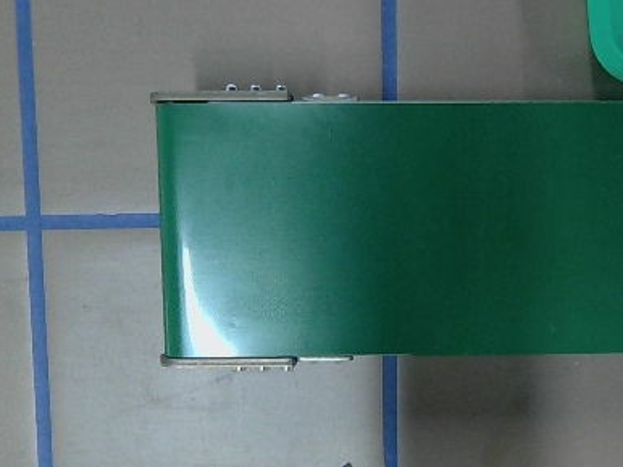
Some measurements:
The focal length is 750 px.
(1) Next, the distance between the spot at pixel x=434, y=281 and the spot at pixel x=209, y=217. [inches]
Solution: They're about 5.4 in apart.
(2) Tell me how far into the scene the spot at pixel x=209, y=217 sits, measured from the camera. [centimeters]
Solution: The camera is 44.3 cm from the spot at pixel x=209, y=217.
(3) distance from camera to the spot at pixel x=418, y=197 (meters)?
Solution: I'd say 0.434 m.
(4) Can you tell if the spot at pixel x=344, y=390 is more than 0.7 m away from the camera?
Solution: No.
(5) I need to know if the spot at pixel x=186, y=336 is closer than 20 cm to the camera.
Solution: No.
